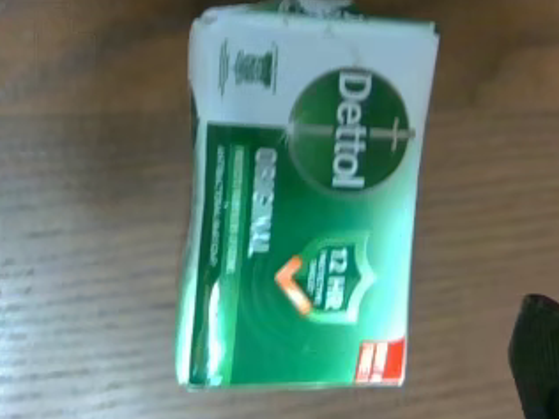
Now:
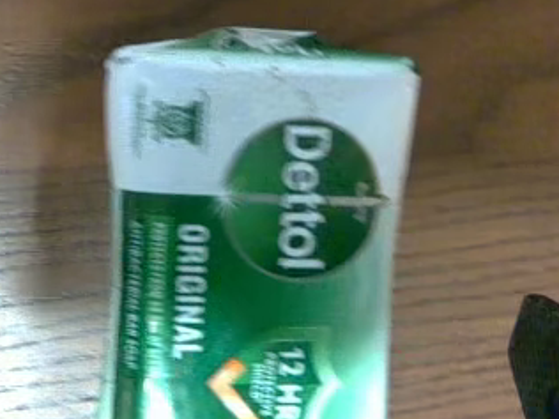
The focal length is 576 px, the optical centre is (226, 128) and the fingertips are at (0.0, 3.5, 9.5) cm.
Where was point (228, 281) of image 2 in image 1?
[291, 195]
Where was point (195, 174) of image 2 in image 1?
[268, 109]
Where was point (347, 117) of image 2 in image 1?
[385, 67]
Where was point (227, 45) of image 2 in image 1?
[288, 9]
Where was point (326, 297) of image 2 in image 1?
[366, 208]
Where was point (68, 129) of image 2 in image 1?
[144, 80]
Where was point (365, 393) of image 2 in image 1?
[393, 285]
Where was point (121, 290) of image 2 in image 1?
[204, 202]
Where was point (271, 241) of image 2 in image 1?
[326, 163]
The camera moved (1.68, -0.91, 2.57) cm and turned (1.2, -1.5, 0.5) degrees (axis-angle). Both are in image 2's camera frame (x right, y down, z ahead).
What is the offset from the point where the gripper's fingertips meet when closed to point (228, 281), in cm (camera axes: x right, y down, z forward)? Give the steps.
Match in image 1: (291, 195)
Lens distortion: small
Corrected for the turn = (291, 195) rotated by (-1.2, 1.5, -0.5) degrees = (307, 207)
Disparity in x = 307 - 228 = 79 px
Pixels from centre = 307 - 226 = 81 px
Depth = (focal length · move right - pixels from centre · move ahead) / disparity = (576 · 1.68 - 81 · 2.57) / 79 = (967.68 - 208.17) / 79 = 759.51 / 79 = 9.6 cm
Right of the camera = (x - centre x) · depth / focal length = (228 - 226) · 9.6 / 576 = 0.0 cm
Down from the camera = (y - centre y) · depth / focal length = (281 - 128) · 9.6 / 576 = 2.5 cm
Offset = (right, down, depth) - fingertips = (0.0, 2.5, 9.6) - (0.0, 3.5, 9.5) = (0.0, -1.0, 0.1) cm
Between the fingers? maybe
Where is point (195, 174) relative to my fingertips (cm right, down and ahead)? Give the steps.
Match in image 1: (268, 109)
Lens distortion: small
Corrected for the turn = (268, 109) rotated by (-1.2, 1.5, -0.5) degrees = (283, 121)
Disparity in x = 283 - 195 = 88 px
Pixels from centre = 283 - 226 = 57 px
Depth = (focal length · move right - pixels from centre · move ahead) / disparity = (576 · 1.68 - 57 · 2.57) / 88 = (967.68 - 146.49) / 88 = 821.19 / 88 = 9.3 cm
Right of the camera = (x - centre x) · depth / focal length = (195 - 226) · 9.3 / 576 = -0.5 cm
Down from the camera = (y - centre y) · depth / focal length = (174 - 128) · 9.3 / 576 = 0.7 cm
Offset = (right, down, depth) - fingertips = (-0.5, 0.7, 9.3) - (0.0, 3.5, 9.5) = (-0.5, -2.8, -0.2) cm
Between the fingers? no
